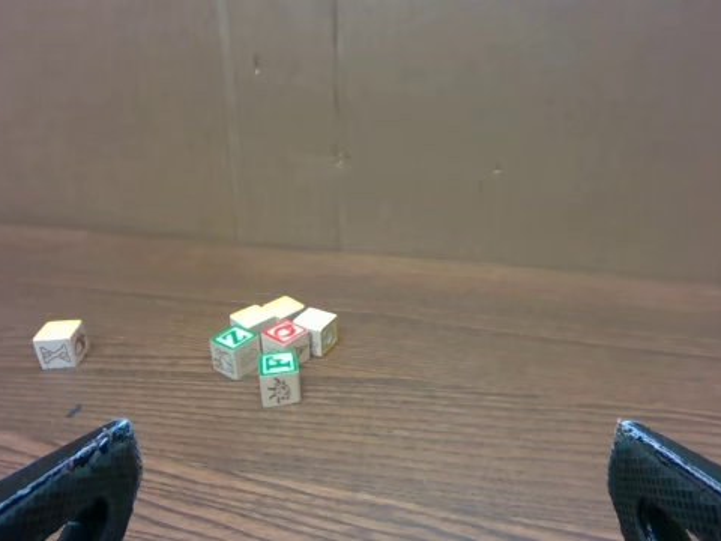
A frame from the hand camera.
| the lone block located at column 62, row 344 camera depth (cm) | 42 |
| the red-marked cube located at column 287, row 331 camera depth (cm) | 42 |
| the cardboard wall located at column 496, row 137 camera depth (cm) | 56 |
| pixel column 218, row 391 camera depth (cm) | 40 |
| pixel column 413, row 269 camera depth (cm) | 61 |
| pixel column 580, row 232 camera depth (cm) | 58 |
